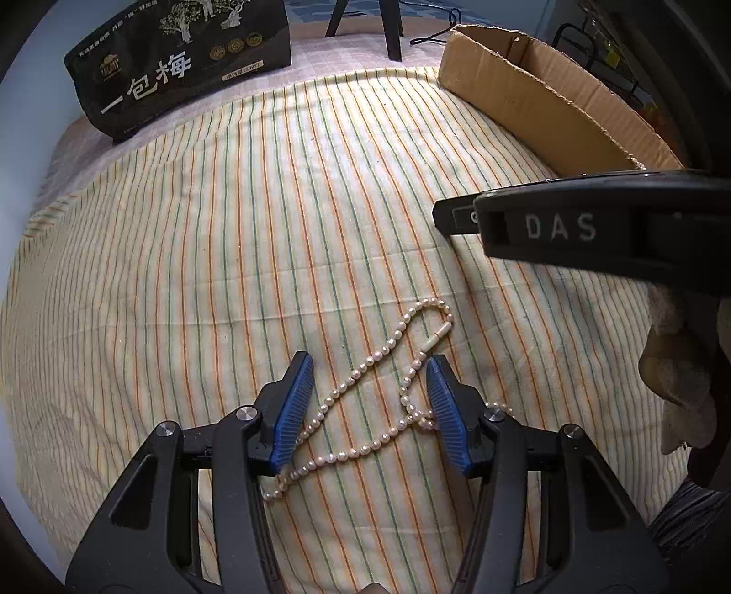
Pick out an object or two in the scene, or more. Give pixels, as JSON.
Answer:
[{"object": "pearl necklace", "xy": [354, 453]}]

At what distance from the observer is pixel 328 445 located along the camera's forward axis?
109 millimetres

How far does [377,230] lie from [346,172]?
0.047 meters

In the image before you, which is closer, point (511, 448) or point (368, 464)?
point (511, 448)

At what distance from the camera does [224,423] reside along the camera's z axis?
0.070m

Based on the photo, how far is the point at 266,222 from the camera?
14.8 centimetres

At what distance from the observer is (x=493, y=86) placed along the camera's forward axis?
0.160 meters

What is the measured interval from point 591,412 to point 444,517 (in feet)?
0.331

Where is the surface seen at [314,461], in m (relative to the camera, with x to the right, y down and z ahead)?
(-0.023, 0.075, 0.105)

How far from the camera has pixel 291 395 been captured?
9.0 centimetres

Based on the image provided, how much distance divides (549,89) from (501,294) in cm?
14.5

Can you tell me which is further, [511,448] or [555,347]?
[555,347]

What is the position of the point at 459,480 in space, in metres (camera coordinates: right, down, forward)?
(0.043, 0.089, 0.103)

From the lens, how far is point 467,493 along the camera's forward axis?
10.1 centimetres

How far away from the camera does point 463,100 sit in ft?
0.660

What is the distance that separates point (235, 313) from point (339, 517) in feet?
0.361

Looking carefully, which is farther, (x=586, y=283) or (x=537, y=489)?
(x=586, y=283)

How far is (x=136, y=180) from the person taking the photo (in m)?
0.160
